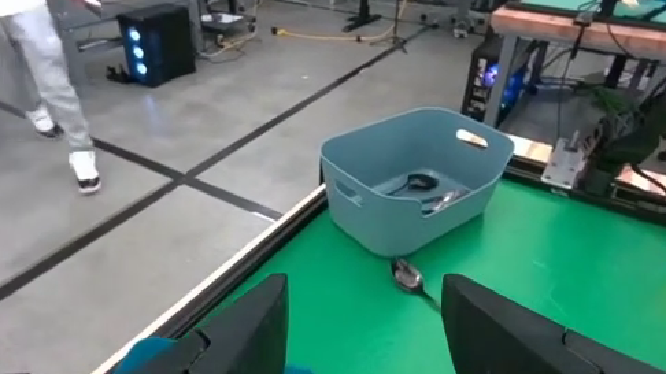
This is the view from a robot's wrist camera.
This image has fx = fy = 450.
(1) What is the distance between the camera and the spoon at (407, 276)? No need to be exact.
Solution: approximately 22 inches
(2) Need depth of the grey-blue bin from the camera. No need to be exact.
Solution: approximately 30 inches
(3) Does a 26 inches opening suffice to grasp the grey-blue bin across its width? (yes/no)
Solution: yes
(4) If I drew a straight line from the grey-blue bin at (410, 143) to the spoon at (407, 276), how long would it be? No need to be exact.
Solution: approximately 11 inches
